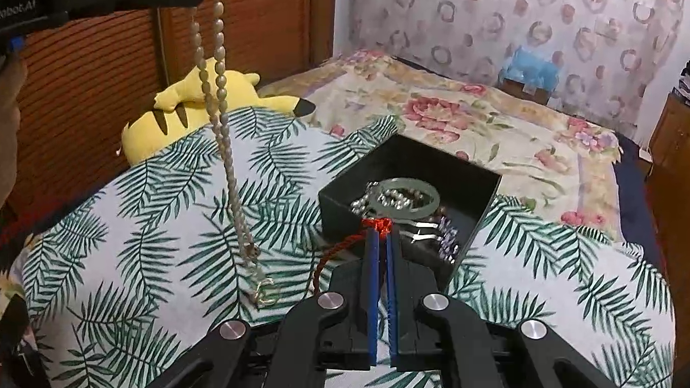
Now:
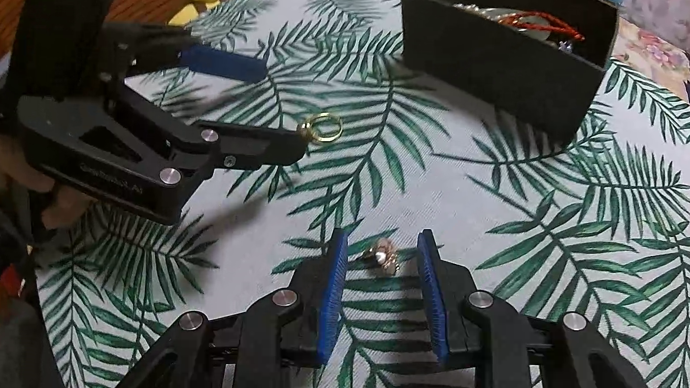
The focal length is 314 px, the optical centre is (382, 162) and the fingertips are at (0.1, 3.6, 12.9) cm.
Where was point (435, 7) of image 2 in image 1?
[340, 209]
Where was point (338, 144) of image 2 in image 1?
[277, 305]
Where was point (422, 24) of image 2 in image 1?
[331, 217]
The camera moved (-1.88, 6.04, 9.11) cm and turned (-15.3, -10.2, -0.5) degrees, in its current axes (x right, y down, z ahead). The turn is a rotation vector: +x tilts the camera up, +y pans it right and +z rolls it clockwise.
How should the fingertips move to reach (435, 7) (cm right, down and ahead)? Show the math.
Same point in image 1: (340, 209)
Lens distortion: too large to triangulate
Depth by eye ≈ 16.4 cm
Right of the camera ≈ 3.1 cm
Down from the camera ≈ -9.0 cm
From the fingertips = (right, down, depth) - fingertips = (3.1, -9.0, 16.4) - (0.1, 3.6, 12.9) = (3.0, -12.6, 3.5) cm
Would closing now pinch that exact spot? no
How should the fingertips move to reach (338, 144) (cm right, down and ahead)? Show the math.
Same point in image 1: (277, 305)
Lens distortion: too large to triangulate
Depth by eye ≈ 17.3 cm
Right of the camera = (x - centre x) × depth / focal length = (338 - 382) × 17.3 / 314 = -2.4 cm
Down from the camera = (y - centre y) × depth / focal length = (144 - 162) × 17.3 / 314 = -1.0 cm
From the fingertips = (right, down, depth) - fingertips = (-2.4, -1.0, 17.3) - (0.1, 3.6, 12.9) = (-2.5, -4.6, 4.4) cm
Would closing now pinch that exact spot? no
